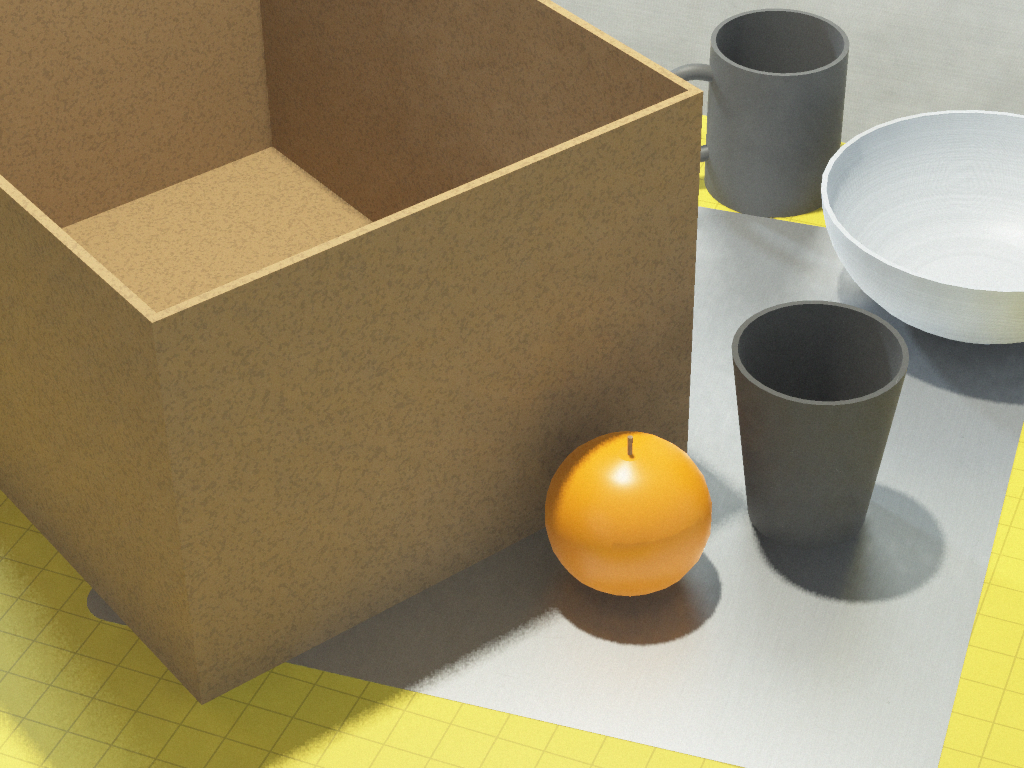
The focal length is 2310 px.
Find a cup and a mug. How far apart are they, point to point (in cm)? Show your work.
Cup: at (811, 441), depth ≈ 110.8 cm
Mug: at (772, 113), depth ≈ 136.0 cm
Difference across the image ≈ 18.7 cm
Depth difference = 136.0 − 110.8 = 25.2 cm
Total distance = √(difference across the image² + depth difference²) = √(18.7² + 25.2²) = 31.4 cm
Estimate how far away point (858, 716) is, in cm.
106.9
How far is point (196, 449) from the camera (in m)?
0.997
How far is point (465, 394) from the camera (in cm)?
109.0
